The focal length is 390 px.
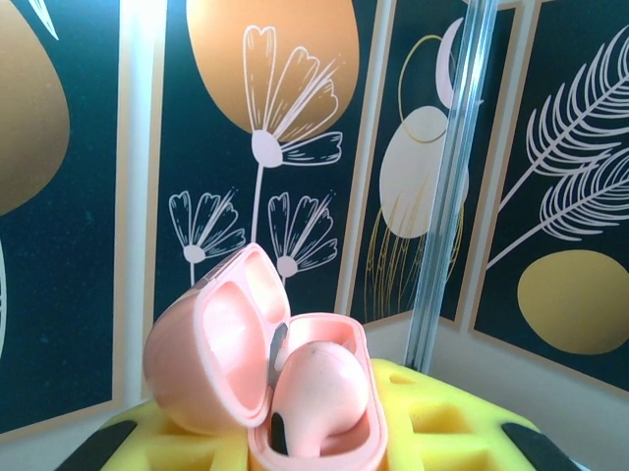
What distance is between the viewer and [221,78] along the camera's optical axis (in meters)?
0.436

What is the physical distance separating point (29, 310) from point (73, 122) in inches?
7.14

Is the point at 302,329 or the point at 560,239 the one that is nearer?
the point at 302,329

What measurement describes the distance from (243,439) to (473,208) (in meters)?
0.789

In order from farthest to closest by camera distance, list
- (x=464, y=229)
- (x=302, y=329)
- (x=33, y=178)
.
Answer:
1. (x=464, y=229)
2. (x=33, y=178)
3. (x=302, y=329)

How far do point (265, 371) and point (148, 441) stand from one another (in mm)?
22

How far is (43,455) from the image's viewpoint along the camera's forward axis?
40.0 centimetres

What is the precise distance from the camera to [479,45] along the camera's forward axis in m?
0.723

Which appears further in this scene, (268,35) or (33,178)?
(268,35)

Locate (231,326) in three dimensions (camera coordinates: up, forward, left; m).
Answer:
(-0.016, 0.070, 0.015)

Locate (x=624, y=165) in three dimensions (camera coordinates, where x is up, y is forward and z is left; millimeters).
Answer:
(112, 594, -481)

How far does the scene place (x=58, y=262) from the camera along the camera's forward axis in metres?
0.370

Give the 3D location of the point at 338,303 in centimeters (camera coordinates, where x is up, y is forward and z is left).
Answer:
(-11.3, 66.6, -4.4)

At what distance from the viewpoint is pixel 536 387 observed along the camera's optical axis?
69.8 centimetres

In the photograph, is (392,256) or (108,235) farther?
(392,256)

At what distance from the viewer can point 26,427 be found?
0.383 m

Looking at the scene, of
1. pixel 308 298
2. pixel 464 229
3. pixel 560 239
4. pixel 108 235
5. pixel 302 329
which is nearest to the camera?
pixel 302 329

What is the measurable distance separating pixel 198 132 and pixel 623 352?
2.324 feet

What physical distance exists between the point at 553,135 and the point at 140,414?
0.768 metres

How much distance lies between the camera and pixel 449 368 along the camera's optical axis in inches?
32.45

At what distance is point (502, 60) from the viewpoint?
0.714 m

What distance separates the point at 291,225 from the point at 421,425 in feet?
1.611

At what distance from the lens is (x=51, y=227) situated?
359 mm
